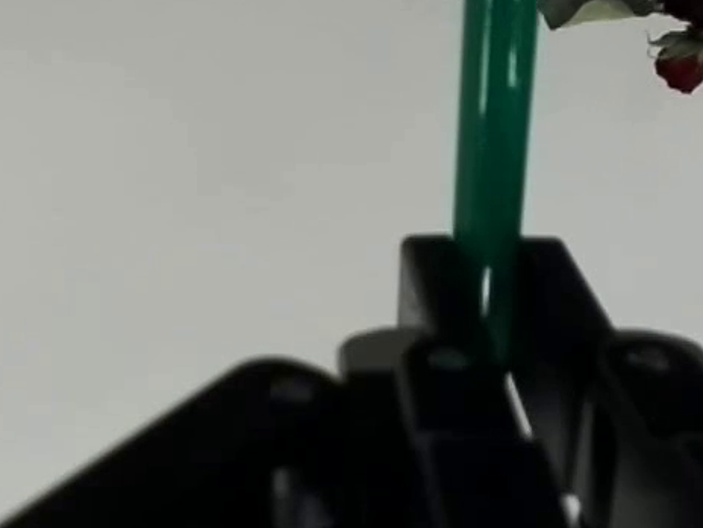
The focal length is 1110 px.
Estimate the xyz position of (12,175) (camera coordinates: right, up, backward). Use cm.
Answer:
(-14.5, 3.8, -46.6)

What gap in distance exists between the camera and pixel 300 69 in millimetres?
527

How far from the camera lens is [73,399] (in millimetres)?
503

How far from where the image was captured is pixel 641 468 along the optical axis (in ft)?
0.384

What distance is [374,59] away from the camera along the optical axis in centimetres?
54.7

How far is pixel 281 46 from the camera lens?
51.8 centimetres

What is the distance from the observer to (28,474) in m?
0.500

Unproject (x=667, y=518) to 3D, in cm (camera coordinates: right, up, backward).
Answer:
(3.0, -2.4, -11.0)

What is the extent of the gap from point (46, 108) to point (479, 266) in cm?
34.7

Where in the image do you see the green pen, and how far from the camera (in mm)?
[503, 0], 144 mm

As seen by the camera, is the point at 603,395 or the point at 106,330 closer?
the point at 603,395

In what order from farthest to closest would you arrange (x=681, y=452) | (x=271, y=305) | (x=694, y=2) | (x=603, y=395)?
1. (x=271, y=305)
2. (x=694, y=2)
3. (x=603, y=395)
4. (x=681, y=452)

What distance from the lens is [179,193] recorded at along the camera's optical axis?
508mm

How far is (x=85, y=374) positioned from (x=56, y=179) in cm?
9.1

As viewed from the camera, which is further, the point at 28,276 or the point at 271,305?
the point at 271,305

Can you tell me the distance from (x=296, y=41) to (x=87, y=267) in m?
0.144

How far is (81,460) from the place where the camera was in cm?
51.2
